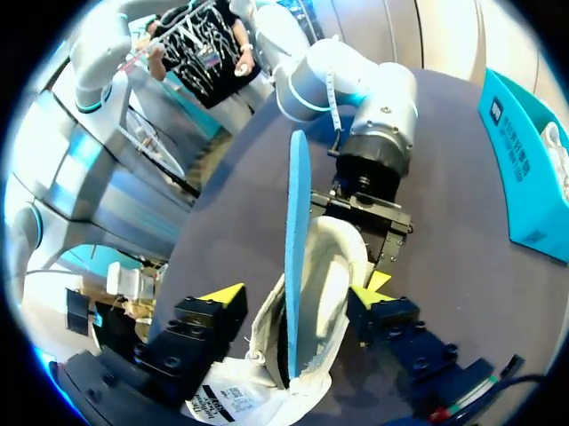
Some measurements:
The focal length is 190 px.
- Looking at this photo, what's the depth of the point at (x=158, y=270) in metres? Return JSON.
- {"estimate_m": 0.905}
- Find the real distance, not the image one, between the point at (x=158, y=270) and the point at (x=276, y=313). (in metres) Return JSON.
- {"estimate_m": 1.148}
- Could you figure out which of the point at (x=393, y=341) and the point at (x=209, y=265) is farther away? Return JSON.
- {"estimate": "point at (x=209, y=265)"}
